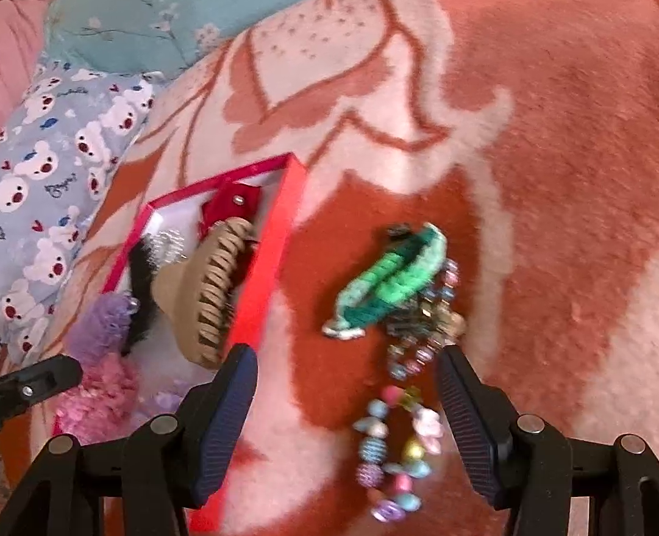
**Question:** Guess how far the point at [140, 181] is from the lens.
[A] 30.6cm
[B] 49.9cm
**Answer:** [B]

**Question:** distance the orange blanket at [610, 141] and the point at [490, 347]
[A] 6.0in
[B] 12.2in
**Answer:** [A]

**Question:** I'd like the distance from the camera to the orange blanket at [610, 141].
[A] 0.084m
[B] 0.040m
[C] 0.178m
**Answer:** [C]

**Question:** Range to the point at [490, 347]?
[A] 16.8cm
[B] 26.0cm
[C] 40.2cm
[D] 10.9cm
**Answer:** [A]

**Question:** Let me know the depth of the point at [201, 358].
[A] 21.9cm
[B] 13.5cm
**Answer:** [A]

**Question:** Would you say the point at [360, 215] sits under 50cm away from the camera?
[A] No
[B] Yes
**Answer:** [B]

